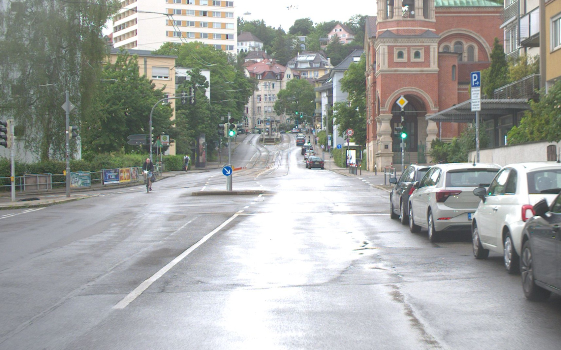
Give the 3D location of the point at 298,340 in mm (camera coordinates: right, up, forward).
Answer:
(170, -1509, 10361)

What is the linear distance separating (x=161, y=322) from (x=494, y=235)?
6707mm

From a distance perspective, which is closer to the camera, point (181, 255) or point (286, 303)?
point (286, 303)

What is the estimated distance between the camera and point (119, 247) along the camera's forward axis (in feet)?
68.4

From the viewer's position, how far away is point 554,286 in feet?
36.3

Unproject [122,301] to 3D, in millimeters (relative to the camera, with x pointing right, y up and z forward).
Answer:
(-1845, -1468, 13221)

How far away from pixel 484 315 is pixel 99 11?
59456 millimetres

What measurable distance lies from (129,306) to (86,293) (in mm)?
1110

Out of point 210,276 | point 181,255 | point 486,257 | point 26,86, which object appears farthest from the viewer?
point 26,86

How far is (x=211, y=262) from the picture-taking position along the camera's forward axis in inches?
704

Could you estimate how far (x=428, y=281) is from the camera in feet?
50.1

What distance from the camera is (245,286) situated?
14659 millimetres

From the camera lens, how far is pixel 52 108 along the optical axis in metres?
67.9

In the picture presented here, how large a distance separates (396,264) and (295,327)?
267 inches

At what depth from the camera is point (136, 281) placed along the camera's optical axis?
601 inches

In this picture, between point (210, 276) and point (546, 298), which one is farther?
point (210, 276)

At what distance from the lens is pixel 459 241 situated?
66.2ft

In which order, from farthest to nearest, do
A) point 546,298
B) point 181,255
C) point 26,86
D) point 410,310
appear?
point 26,86 → point 181,255 → point 410,310 → point 546,298

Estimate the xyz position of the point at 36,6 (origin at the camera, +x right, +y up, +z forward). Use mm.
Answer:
(-15371, 10588, 71369)

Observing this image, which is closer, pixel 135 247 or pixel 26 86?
pixel 135 247

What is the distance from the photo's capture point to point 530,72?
48.9m

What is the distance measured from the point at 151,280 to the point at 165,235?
344 inches

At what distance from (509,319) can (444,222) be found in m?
8.69
